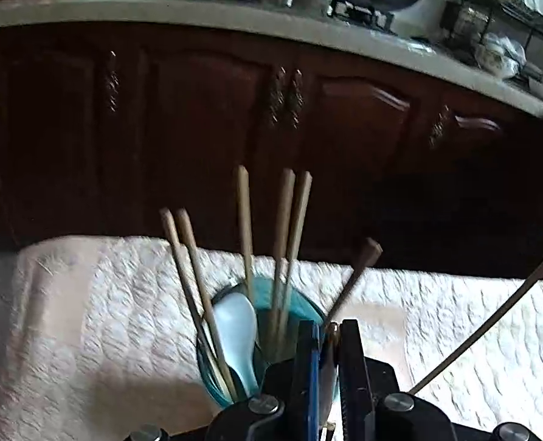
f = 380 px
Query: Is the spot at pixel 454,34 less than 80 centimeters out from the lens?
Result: No.
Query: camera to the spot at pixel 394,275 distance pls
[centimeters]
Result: 47.6
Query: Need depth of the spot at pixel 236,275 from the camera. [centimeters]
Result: 43.6
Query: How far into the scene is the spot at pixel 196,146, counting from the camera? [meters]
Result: 0.922
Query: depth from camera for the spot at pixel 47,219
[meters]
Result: 1.001
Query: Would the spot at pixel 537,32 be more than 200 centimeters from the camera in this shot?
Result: No.
